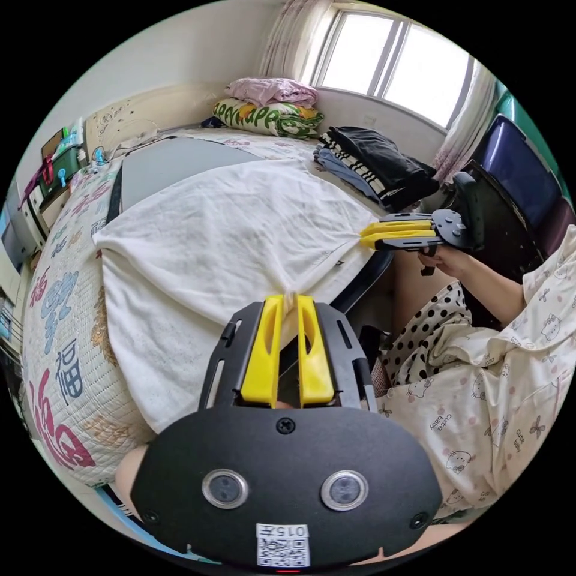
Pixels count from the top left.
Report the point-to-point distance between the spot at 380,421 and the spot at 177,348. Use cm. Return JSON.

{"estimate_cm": 21.3}

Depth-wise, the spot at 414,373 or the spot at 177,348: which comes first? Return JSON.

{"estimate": "spot at 177,348"}

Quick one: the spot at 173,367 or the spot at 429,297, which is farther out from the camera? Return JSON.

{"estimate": "spot at 429,297"}

